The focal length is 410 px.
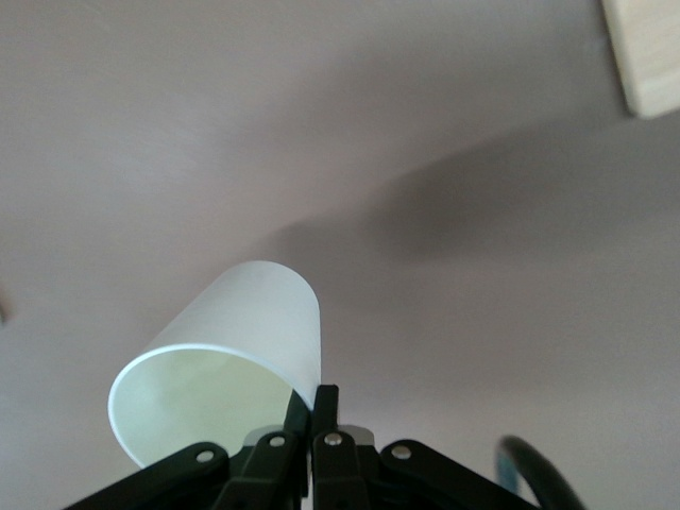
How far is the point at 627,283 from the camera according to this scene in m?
0.23

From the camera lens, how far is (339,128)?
0.780ft

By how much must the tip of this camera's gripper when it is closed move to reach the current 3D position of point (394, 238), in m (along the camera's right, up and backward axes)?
(0.044, 0.071, -0.099)

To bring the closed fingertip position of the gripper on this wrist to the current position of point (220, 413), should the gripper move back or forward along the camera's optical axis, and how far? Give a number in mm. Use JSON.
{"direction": "forward", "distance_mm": 22}

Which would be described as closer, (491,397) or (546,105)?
(546,105)

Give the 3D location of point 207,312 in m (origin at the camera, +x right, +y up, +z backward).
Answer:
(-0.049, -0.021, -0.151)

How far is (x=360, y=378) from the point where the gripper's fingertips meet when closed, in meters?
0.18

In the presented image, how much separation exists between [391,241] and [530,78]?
11.8 centimetres

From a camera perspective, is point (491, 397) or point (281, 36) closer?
point (281, 36)

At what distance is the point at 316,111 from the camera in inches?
9.31

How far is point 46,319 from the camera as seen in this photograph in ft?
1.38

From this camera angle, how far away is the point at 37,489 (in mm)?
663

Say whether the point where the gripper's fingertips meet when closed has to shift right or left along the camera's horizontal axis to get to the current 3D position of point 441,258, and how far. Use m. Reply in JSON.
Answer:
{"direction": "right", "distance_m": 0.073}

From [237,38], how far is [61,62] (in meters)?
0.13

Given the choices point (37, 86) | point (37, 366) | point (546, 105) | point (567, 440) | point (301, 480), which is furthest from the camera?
point (37, 366)

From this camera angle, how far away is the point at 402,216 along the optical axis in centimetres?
25.4

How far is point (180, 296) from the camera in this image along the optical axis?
1.134ft

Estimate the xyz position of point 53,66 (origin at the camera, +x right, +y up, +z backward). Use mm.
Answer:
(-192, 126, -270)

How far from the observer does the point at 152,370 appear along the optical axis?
166 mm

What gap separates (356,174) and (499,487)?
18.7 centimetres

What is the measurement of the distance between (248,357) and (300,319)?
0.136ft

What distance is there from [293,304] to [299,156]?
0.371ft

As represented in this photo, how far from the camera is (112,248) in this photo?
1.114 feet

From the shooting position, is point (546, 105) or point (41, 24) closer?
point (546, 105)

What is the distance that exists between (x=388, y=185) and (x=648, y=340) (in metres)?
0.18

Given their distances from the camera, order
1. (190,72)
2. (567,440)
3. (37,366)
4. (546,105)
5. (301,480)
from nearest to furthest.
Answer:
(301,480) < (546,105) < (190,72) < (567,440) < (37,366)

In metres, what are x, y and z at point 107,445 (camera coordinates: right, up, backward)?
(-0.301, -0.242, -0.522)
